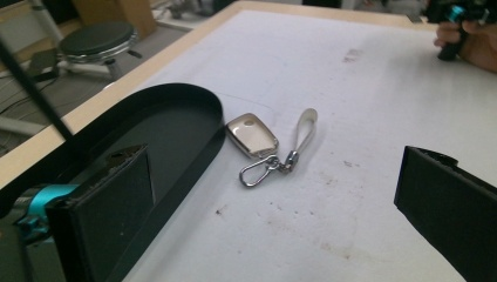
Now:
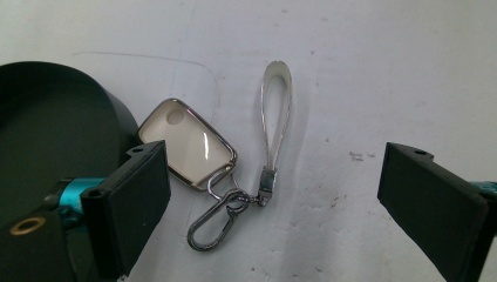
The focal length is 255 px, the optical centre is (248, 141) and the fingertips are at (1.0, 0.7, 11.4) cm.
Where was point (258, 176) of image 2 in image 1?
[288, 155]
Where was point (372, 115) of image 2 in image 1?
[361, 147]
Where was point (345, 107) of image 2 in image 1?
[346, 140]
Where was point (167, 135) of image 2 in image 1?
[242, 129]
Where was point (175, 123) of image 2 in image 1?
[248, 125]
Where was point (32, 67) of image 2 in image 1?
[184, 87]
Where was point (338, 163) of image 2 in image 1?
[336, 164]
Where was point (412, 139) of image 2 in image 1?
[384, 163]
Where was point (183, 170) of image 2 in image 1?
[246, 144]
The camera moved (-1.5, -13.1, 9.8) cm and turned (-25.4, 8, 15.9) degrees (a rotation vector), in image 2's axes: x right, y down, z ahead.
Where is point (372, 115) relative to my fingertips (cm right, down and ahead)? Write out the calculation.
Same point in image 1: (361, 147)
Lens distortion: small
Without the rotation = (361, 147) rotated by (25.4, -8, -15.9) degrees = (312, 1)
Shift in y = 1 - 115 = -114 px
Pixels from centre = 1 - 141 = -140 px
Depth = (focal length × move down - pixels from centre × move ahead) / shift = (255 × (-13.1) - (-140) × 9.8) / (-114) = (-3340.5 - (-1372)) / (-114) = -1968.5 / (-114) = 17.3 cm
Right of the camera = (x - centre x) × depth / focal length = (372 - 248) × 17.3 / 255 = 8.4 cm
Down from the camera = (y - centre y) × depth / focal length = (115 - 141) × 17.3 / 255 = -1.8 cm
From the fingertips = (right, down, depth) - fingertips = (8.4, -1.8, 17.3) - (1.0, 0.7, 11.4) = (7.4, -2.5, 5.9) cm
Between the fingers? no
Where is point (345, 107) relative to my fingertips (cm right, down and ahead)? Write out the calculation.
Same point in image 1: (346, 140)
Lens distortion: small
Without the rotation = (346, 140) rotated by (25.4, -8, -15.9) degrees = (296, -3)
Shift in y = -3 - 107 = -110 px
Pixels from centre = -3 - 141 = -144 px
Depth = (focal length × move down - pixels from centre × move ahead) / shift = (255 × (-13.1) - (-144) × 9.8) / (-110) = (-3340.5 - (-1411.2)) / (-110) = -1929.3 / (-110) = 17.5 cm
Right of the camera = (x - centre x) × depth / focal length = (345 - 248) × 17.5 / 255 = 6.7 cm
Down from the camera = (y - centre y) × depth / focal length = (107 - 141) × 17.5 / 255 = -2.3 cm
From the fingertips = (right, down, depth) - fingertips = (6.7, -2.3, 17.5) - (1.0, 0.7, 11.4) = (5.7, -3.0, 6.1) cm
Between the fingers? no
